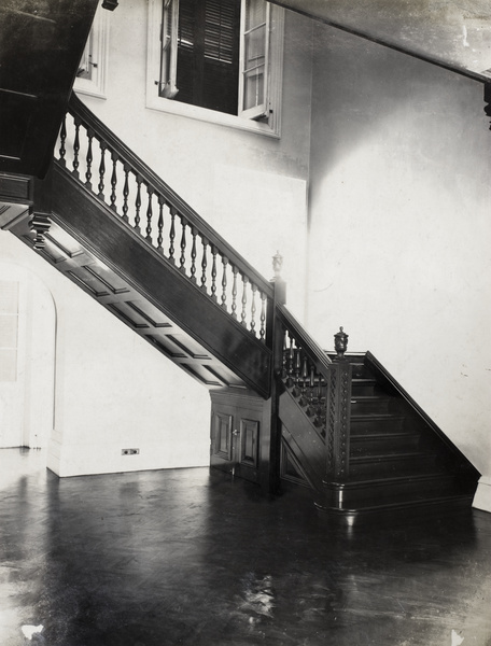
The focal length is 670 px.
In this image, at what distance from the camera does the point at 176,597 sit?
12.4ft

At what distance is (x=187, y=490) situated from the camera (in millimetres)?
6531

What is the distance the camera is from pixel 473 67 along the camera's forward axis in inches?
174

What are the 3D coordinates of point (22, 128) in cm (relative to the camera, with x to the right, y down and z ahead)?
(-155, -135, 462)

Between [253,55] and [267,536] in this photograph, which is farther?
[253,55]

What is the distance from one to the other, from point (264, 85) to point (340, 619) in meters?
6.69

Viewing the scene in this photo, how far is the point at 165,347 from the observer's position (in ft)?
24.1

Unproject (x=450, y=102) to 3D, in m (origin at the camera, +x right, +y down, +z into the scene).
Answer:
(2.06, -2.21, 6.68)

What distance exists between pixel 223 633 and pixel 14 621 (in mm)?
1056

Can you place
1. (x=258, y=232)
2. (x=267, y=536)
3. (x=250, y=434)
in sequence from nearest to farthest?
(x=267, y=536), (x=250, y=434), (x=258, y=232)

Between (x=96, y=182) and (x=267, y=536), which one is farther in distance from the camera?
(x=96, y=182)

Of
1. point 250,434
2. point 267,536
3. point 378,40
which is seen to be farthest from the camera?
point 250,434

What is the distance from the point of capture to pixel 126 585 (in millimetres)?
3928

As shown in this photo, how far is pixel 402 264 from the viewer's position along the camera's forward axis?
23.5ft

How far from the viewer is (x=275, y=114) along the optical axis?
8461mm

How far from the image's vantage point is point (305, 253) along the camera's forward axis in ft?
28.5

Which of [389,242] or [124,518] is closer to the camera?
[124,518]

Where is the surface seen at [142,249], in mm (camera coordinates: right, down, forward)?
(-899, -645, 5828)

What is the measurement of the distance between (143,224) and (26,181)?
2.52 metres

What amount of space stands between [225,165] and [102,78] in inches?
68.1

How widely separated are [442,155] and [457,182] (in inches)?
14.5

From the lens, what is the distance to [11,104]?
4.34 m

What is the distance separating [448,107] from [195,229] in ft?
9.47
